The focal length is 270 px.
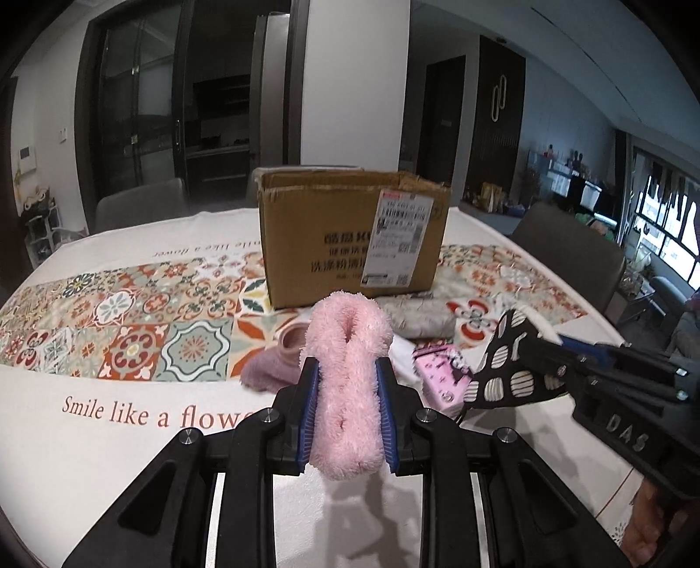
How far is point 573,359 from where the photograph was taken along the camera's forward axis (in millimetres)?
95

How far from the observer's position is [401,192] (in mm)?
284

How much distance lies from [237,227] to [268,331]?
0.37m

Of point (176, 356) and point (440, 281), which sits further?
point (440, 281)

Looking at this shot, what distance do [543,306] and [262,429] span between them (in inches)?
18.76

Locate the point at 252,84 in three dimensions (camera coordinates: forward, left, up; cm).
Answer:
(121.4, 59.0, 133.1)

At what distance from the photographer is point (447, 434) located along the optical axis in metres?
0.07

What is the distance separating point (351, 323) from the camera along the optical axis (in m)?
0.13

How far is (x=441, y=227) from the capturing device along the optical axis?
329mm

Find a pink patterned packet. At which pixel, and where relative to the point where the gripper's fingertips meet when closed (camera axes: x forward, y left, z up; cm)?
[439,378], offset (9.3, -8.4, -3.8)

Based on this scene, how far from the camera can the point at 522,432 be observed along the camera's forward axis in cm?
19.7

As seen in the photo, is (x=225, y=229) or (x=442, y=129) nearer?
(x=225, y=229)

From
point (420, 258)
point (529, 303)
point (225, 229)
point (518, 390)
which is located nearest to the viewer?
point (518, 390)

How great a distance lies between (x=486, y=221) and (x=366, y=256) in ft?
7.79

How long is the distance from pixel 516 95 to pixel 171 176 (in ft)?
10.63

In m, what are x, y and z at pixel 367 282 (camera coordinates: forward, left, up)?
(0.344, -0.026, 0.019)

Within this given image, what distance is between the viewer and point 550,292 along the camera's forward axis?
41.6 centimetres

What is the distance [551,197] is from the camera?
2533 millimetres
